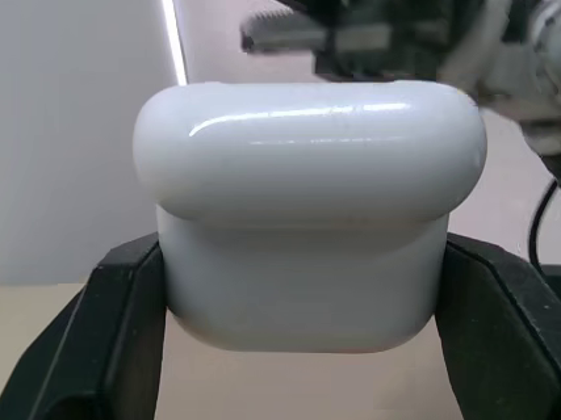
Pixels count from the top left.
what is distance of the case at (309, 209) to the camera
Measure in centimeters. Approximately 7.5 cm
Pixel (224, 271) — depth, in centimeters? Approximately 8.6 cm
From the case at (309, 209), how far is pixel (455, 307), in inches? Approximately 1.2 in
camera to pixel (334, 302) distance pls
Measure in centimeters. Approximately 8.8 cm
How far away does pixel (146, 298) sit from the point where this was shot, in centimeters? Approximately 7.9 cm
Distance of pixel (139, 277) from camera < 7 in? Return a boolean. True
